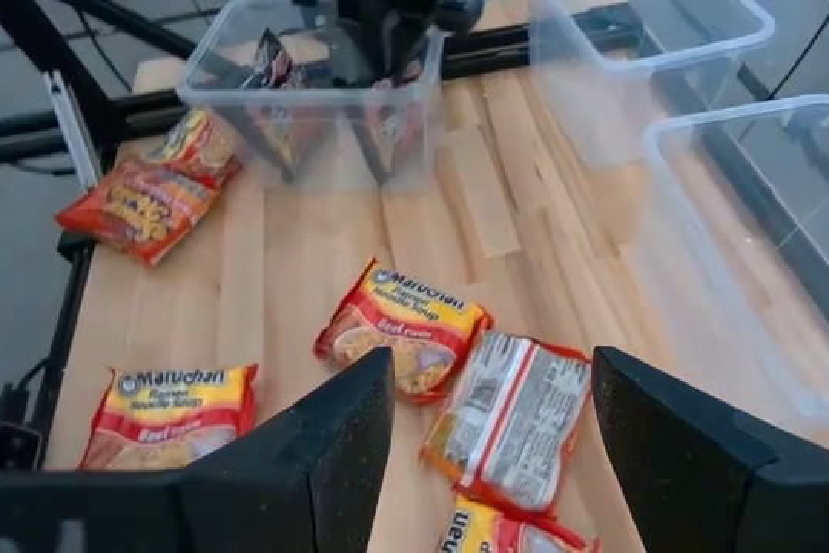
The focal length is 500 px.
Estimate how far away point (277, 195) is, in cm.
59.8
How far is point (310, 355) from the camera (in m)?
0.479
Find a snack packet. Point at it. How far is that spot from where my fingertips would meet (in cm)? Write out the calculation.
Where the fingertips would meet: at (500, 363), depth: about 10.9 cm
Snack packet: at (174, 413), depth: about 42.1 cm
Forward = object depth - fingertip depth = 42.1 - 10.9 = 31.2 cm
Right of the fingertips: about -24.6 cm
Down from the fingertips: about 9.6 cm
Total distance = sqrt(forward^2 + right^2 + down^2) = sqrt(31.2^2 + (-24.6)^2 + 9.6^2) = 40.9 cm
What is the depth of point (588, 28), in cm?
73.3
